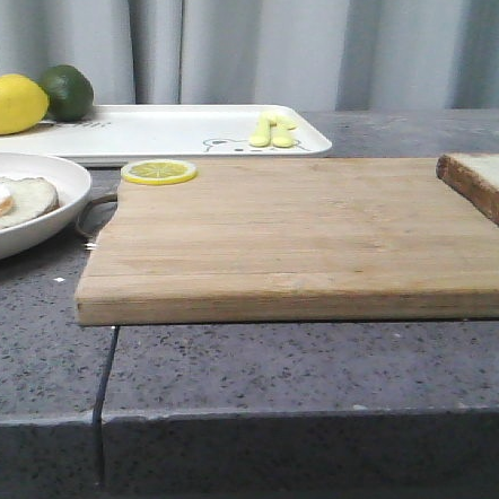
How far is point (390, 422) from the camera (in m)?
0.211
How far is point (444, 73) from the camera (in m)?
0.797
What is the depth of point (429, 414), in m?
0.210
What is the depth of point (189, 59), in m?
0.766
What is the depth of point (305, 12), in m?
0.778
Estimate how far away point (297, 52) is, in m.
0.800
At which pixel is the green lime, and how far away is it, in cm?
(69, 89), 65.6 cm
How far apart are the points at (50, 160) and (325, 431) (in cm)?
30.6
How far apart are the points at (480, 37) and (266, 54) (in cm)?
34.1
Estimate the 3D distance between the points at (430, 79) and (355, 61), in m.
0.112
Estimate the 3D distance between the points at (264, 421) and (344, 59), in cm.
70.0
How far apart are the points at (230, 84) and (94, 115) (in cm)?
21.6
